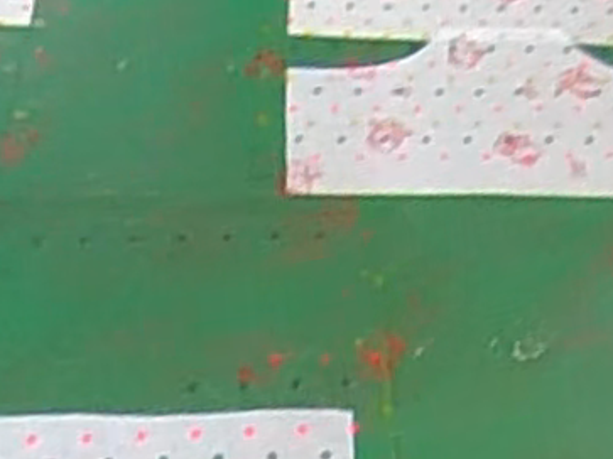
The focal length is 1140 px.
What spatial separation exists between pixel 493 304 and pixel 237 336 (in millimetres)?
160

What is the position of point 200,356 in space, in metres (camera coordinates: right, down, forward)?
(-0.061, 0.075, 0.671)

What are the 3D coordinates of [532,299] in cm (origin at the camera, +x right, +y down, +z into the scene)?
(14.2, 4.4, 70.4)

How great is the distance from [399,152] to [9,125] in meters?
0.265

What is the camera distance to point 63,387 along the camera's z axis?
65.9 cm

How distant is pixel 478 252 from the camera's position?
28.79 inches

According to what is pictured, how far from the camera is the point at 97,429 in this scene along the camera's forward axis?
25.16 inches

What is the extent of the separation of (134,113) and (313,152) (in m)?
0.129

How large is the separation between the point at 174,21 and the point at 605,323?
15.82 inches

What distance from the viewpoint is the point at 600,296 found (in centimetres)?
70.7

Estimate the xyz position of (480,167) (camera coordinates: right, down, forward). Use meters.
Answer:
(0.120, -0.043, 0.780)

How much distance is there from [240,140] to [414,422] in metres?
0.252

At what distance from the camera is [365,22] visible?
0.883 meters

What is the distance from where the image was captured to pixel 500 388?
0.660 m

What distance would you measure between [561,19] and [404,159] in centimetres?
21.0

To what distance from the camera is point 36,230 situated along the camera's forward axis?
739 millimetres

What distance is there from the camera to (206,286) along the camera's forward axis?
705 millimetres

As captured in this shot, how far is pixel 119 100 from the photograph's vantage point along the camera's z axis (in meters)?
0.823
